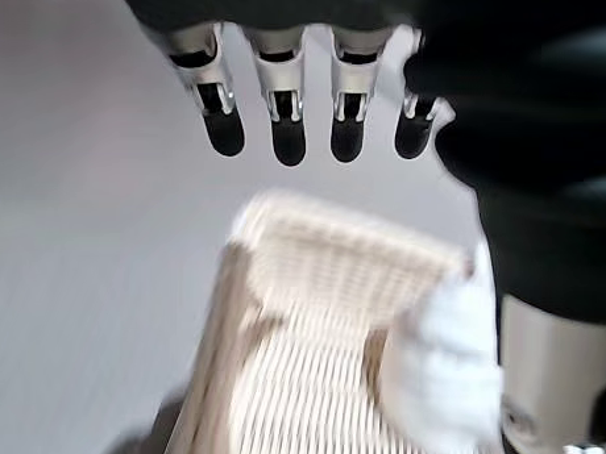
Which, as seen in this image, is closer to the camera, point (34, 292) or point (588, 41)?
point (588, 41)

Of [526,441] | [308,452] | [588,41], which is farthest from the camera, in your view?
[308,452]

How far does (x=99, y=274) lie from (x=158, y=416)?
131 mm

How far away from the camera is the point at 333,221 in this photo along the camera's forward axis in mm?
329

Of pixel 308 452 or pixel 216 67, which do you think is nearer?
pixel 216 67

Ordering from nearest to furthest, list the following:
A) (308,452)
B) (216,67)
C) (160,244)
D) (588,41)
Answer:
(588,41), (216,67), (308,452), (160,244)

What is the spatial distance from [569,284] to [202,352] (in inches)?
7.75

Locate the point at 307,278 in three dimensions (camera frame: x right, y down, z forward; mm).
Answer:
(4, 43, 337)

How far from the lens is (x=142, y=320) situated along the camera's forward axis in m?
0.324

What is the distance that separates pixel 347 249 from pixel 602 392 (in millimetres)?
267

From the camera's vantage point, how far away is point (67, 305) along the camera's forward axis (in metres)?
0.313

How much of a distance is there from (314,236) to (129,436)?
19.5 cm

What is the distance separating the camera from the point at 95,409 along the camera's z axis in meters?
0.273

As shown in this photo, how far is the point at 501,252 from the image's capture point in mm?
66

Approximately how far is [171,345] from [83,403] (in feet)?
0.233

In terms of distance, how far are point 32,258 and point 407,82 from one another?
35.5cm

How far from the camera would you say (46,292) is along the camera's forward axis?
315 mm

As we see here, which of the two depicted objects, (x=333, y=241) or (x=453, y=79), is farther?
(x=333, y=241)

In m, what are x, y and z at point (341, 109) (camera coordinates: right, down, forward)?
(0.015, -0.045, 0.166)

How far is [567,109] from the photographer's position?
52mm

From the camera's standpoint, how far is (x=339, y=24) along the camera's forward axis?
80 mm

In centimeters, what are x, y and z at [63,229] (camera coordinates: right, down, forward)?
(-20.8, 0.3, 35.8)

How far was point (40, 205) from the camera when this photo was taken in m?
0.367
